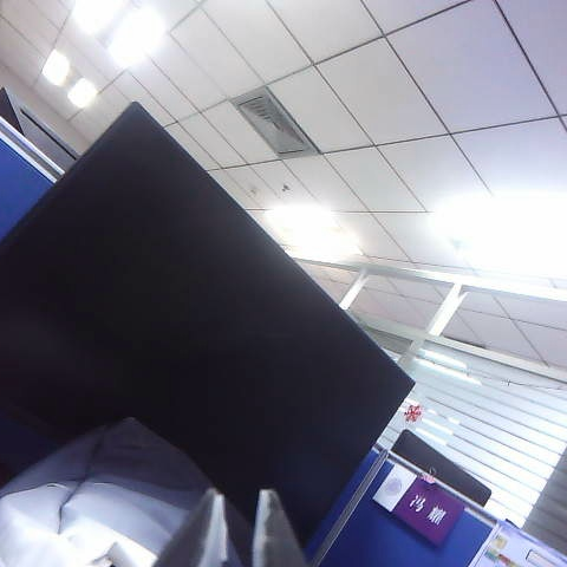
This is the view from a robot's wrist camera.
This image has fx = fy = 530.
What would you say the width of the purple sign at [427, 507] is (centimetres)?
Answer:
about 11.0 cm
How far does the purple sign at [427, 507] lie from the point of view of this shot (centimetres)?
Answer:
about 100.1 cm
